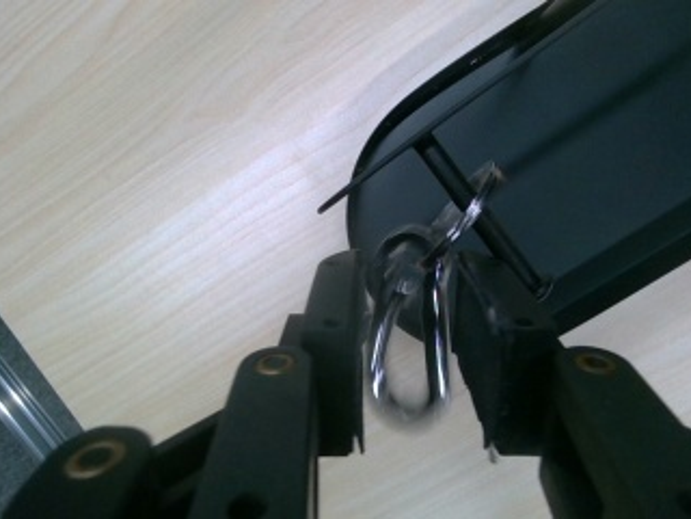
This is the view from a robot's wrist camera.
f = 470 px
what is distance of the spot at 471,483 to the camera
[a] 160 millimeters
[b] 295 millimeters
b
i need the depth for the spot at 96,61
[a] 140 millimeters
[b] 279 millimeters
b
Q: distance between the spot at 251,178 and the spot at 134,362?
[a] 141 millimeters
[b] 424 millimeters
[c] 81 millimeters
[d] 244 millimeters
a
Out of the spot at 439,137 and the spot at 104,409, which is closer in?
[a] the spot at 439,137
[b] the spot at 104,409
a
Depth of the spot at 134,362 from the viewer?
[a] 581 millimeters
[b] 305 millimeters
b
